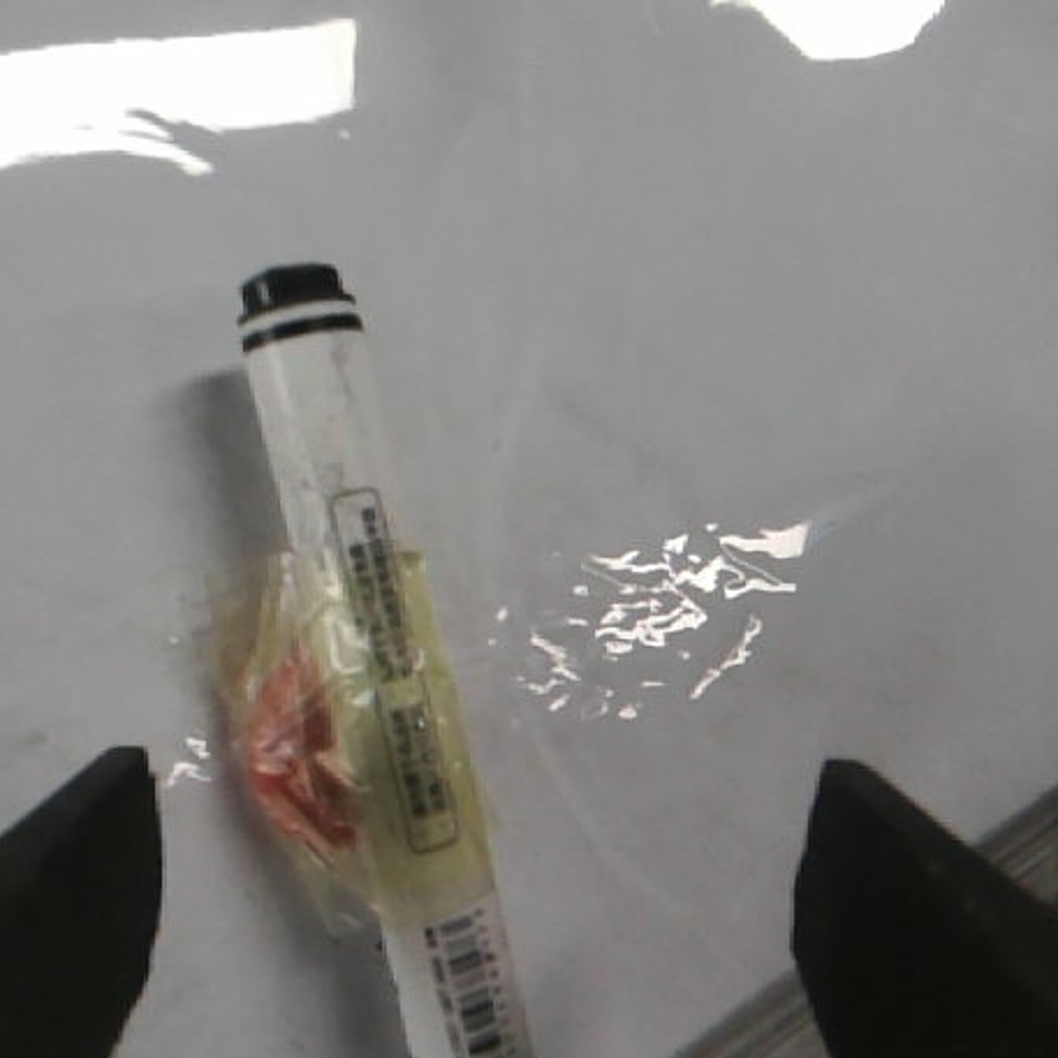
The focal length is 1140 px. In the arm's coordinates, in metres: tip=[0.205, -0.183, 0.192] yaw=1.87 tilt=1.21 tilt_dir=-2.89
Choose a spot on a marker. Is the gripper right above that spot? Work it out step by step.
Marker: at (369, 698)
Where the gripper would land: (445, 962)
Offset right in the image ≈ -0.012 m
Offset up in the image ≈ 0.021 m
Image right, in the arm's axes = (cos(yaw), sin(yaw)) = (cos(1.87), sin(1.87)) = (-0.295, 0.956)
Image up, in the arm's axes = (-sin(yaw), cos(yaw)) = (-0.956, -0.295)
Move = offset right × image right + offset up × image up = -0.012 × (-0.295, 0.956) + 0.021 × (-0.956, -0.295) = (-0.017, -0.018) m
Target = tip + move = (0.205, -0.183) + (-0.017, -0.018) = (0.188, -0.201) m
Distance to move = √((-0.017)² + (-0.018)²) = 0.025 m
Lined up (within 0.02 m)? 0.025 ≥ 0.02, so no
